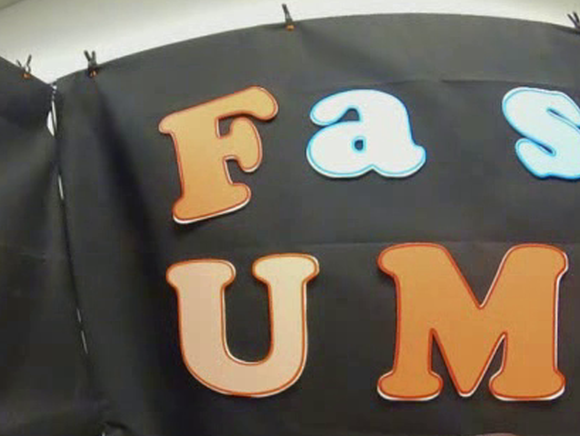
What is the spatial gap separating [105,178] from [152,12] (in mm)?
645

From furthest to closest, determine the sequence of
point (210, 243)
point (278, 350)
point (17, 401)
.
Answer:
1. point (210, 243)
2. point (278, 350)
3. point (17, 401)

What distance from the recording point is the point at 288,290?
2.887 feet

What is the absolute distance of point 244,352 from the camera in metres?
0.87

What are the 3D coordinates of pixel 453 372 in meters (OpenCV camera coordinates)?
(0.313, 0.292, 0.754)

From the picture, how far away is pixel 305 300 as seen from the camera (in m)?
0.87

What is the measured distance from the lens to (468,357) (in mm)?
757

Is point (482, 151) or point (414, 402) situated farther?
point (482, 151)

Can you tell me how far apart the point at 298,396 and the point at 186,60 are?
0.95m

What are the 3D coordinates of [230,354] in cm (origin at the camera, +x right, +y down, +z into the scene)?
(-11.8, 31.4, 87.8)

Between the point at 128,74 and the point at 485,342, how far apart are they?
3.649 feet

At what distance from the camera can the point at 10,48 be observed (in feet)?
4.22

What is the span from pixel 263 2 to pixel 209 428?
1.27 m

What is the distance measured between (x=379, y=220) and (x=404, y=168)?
13.6 cm

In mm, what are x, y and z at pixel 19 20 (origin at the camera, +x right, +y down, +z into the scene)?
(-889, -921, 1340)

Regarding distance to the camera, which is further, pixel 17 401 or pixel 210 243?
pixel 210 243

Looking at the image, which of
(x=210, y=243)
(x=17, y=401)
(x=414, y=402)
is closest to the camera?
(x=17, y=401)

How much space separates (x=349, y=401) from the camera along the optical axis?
0.79m

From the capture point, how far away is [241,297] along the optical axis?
0.91 m

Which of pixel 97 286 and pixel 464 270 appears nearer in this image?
pixel 464 270

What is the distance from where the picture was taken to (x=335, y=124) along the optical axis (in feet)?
3.15

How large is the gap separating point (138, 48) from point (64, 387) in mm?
1051

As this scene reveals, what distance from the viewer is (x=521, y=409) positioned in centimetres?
70.6
